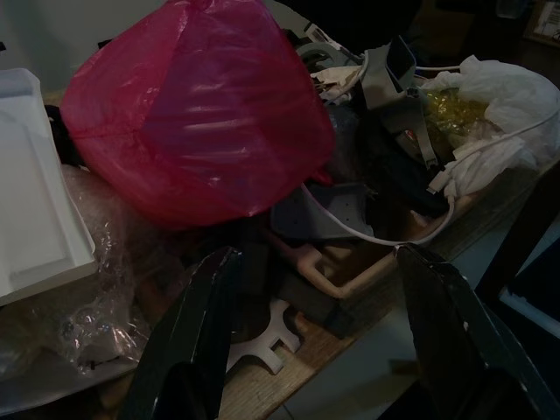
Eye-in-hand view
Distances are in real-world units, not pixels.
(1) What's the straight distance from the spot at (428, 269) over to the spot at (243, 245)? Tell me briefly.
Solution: They're about 18.8 cm apart.
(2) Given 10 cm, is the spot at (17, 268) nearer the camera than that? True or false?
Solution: False.
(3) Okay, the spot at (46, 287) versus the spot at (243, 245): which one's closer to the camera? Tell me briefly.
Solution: The spot at (46, 287) sits closer.
